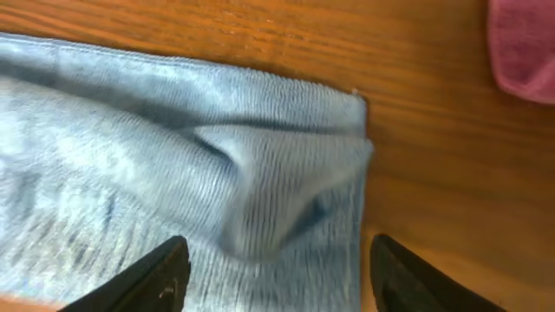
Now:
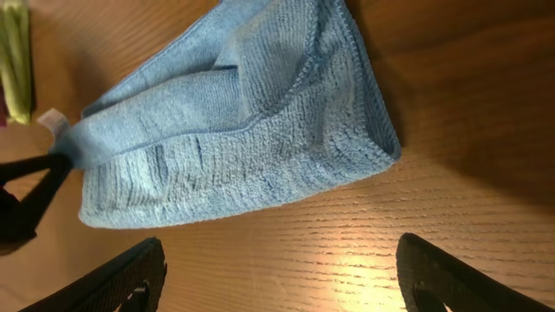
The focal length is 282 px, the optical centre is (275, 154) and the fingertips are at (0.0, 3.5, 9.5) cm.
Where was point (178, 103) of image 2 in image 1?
[118, 151]
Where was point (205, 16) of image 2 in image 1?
[206, 65]
